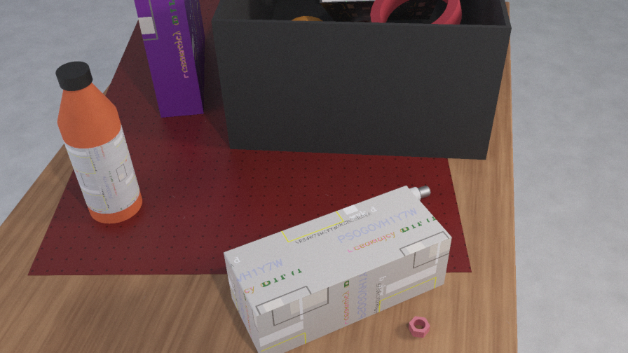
[request] How far does the camera sit from the box seen at (336,270)? I need it in centimeters. Answer in a sentence.
[reply] The box seen at (336,270) sits about 55.2 cm away.
[request] distance from camera to the bottle seen at (97,146)? I need it in centimeters. Answer in a sentence.
[reply] I'd estimate 62.6 cm.
[request] Give me the depth of the spot at (314,227). I need it in centimeters. Answer in a sentence.
[reply] Its depth is about 58.9 cm.
[request] What's the distance from my viewpoint to the nut seen at (420,322)? I need it in centimeters. Tell me briefly.
[reply] Roughly 58.6 cm.
[request] Find the depth of the spot at (626,162). I need it in centimeters. Answer in a sentence.
[reply] I'd estimate 169.4 cm.
